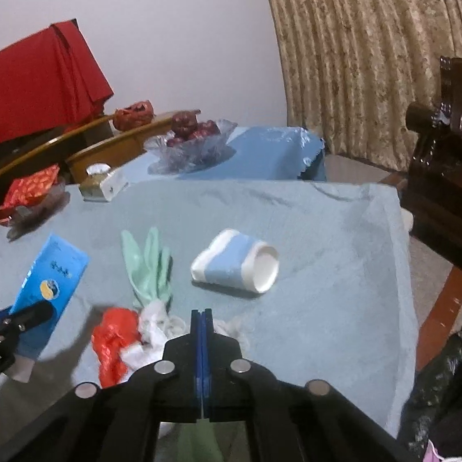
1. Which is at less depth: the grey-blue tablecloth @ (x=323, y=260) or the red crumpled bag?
The red crumpled bag.
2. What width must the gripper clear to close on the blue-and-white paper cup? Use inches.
Around 3.4 inches.
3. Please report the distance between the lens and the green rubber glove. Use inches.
Around 5.5 inches.
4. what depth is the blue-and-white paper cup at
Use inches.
Around 9.5 inches.
